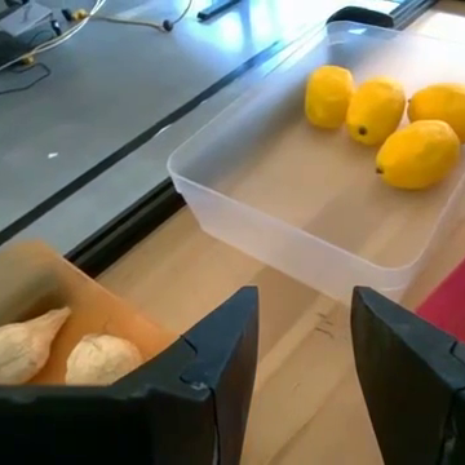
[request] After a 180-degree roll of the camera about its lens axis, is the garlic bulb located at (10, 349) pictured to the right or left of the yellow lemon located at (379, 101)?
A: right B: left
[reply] A
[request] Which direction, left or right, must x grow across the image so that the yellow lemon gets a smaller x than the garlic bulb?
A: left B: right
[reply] A
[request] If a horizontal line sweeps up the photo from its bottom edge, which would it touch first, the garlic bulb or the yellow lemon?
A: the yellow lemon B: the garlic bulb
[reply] B
